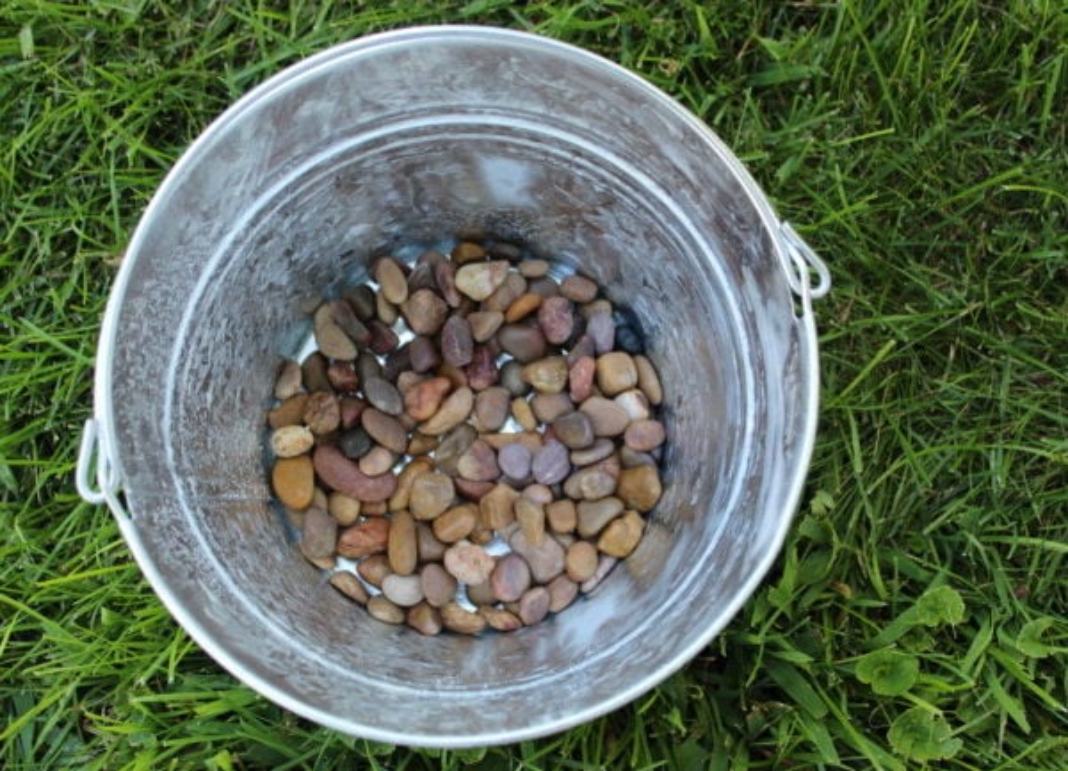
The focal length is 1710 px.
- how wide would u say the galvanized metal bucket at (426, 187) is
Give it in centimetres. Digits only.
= 30.0
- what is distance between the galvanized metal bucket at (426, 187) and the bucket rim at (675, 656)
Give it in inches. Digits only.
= 10.1
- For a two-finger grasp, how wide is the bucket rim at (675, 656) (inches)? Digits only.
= 10.8
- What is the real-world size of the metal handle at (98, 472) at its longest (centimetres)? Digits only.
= 4.1
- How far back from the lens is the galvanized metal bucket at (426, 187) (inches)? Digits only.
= 30.7
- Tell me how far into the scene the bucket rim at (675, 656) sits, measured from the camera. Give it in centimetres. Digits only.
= 64.5
